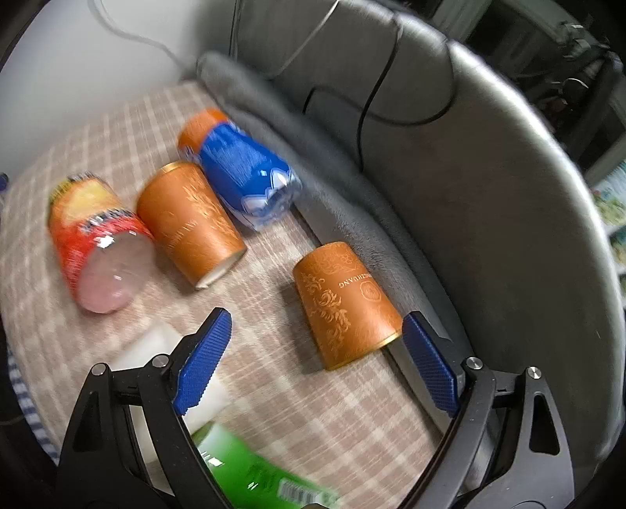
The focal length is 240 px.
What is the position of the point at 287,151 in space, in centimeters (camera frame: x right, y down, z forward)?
(-2.8, -10.0, 23.5)

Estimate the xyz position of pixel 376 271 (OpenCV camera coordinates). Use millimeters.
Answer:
(53, 20, 201)

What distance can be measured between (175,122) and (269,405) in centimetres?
35.5

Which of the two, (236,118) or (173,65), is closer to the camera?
(236,118)

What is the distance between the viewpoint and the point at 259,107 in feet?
0.829

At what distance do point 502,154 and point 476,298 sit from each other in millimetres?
123

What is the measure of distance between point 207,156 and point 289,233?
10.9 cm

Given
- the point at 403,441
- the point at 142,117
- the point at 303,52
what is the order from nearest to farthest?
the point at 403,441
the point at 303,52
the point at 142,117

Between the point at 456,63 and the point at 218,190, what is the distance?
21.1cm

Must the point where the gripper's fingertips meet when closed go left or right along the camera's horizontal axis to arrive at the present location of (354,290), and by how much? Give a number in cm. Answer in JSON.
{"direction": "right", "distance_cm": 2.6}

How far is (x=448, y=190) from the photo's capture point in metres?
0.162

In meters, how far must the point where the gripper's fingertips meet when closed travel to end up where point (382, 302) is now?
0.057

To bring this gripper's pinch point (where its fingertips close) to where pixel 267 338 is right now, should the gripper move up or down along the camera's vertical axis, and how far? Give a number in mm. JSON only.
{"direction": "down", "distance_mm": 39}

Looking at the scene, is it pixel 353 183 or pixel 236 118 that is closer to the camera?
pixel 353 183

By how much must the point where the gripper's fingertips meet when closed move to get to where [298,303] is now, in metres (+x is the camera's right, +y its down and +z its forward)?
(-0.015, 0.013, 0.081)

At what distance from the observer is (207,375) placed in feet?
0.262

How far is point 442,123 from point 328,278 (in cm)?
14.2

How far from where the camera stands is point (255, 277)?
0.210 m

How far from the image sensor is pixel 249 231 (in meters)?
0.226

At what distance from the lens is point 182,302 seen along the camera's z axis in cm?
18.3

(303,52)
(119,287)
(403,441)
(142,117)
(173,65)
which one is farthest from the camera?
(173,65)

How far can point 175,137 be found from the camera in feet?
0.826

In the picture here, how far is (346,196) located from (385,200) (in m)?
0.039

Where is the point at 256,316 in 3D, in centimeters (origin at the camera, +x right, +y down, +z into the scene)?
(-5.0, 5.8, 19.6)

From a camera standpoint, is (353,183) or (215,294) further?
(353,183)

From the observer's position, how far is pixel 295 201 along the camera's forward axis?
0.774 feet

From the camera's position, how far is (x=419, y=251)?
8.21 inches
